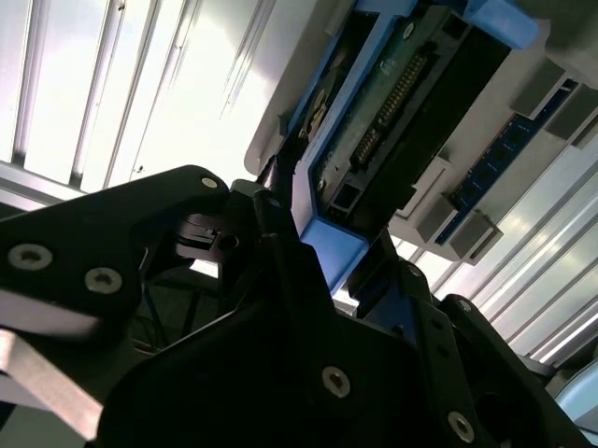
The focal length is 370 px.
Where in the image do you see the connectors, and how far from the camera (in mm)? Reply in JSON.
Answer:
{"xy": [392, 98], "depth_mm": 109}

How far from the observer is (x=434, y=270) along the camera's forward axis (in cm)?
33.8

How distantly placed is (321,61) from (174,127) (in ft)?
0.367

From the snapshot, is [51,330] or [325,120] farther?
[325,120]

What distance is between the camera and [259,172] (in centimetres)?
25.6

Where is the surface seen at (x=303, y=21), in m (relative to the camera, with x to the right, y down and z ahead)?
(0.003, -0.124, 0.228)

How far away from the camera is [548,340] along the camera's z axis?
1.299 feet

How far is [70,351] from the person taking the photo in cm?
6.2

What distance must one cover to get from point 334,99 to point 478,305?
0.299 meters

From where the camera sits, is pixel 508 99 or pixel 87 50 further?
pixel 508 99

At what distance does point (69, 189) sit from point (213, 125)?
0.124 meters

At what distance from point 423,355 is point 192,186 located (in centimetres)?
7.4

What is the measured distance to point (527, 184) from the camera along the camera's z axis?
29.0cm

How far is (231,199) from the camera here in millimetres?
116

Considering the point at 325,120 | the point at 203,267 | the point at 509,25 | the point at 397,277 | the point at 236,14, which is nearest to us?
the point at 509,25

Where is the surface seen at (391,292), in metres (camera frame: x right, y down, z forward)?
(0.030, 0.023, 0.118)

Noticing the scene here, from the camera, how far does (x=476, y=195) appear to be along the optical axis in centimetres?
26.5

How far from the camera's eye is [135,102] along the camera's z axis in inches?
9.86
